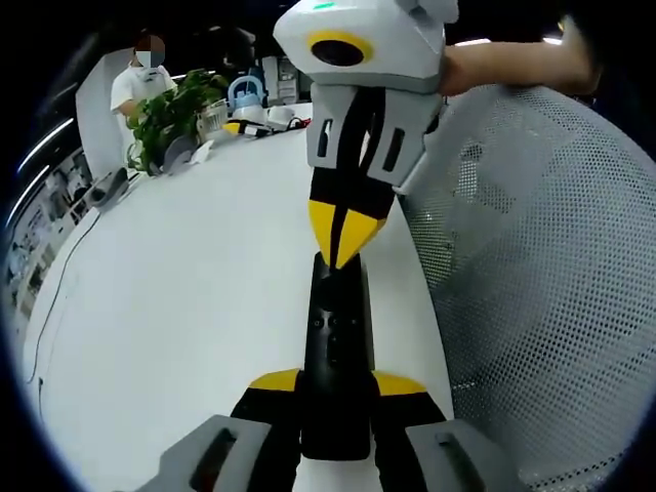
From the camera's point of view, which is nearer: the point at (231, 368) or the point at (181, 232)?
The point at (231, 368)
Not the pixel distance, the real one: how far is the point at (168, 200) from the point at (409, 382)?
0.438 m
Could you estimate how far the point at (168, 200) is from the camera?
0.291 m
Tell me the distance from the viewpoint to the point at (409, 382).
0.087 m
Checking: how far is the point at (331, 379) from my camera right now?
0.101 m
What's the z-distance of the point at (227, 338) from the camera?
0.137 m
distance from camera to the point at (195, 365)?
0.120 m
